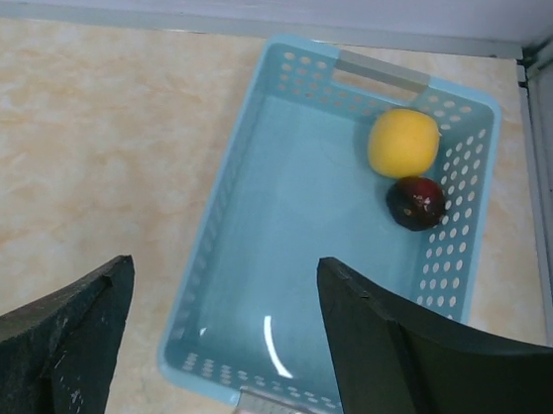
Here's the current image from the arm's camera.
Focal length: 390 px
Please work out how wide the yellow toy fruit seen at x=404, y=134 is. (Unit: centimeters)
6.0 cm.
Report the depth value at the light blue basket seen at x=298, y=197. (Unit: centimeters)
38.6 cm.
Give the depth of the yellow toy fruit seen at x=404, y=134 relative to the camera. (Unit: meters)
0.344 m.
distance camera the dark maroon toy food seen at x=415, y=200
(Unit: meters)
0.343 m.
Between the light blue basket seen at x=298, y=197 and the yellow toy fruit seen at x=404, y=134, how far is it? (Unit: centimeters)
11.2 cm.
